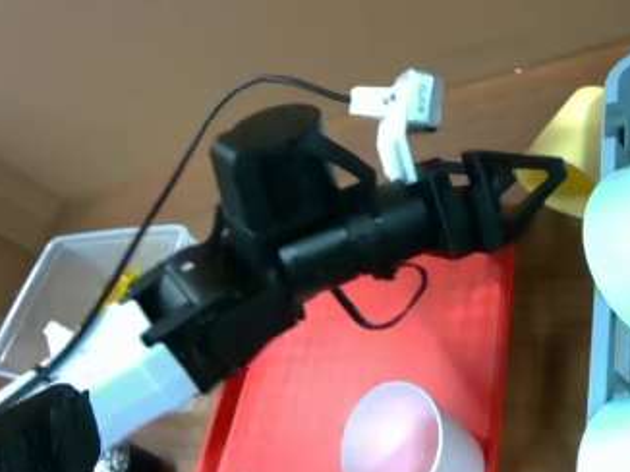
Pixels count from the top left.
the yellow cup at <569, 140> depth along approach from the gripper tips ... 375 millimetres
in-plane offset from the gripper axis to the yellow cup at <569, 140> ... Right by 137 millimetres, then down by 93 millimetres
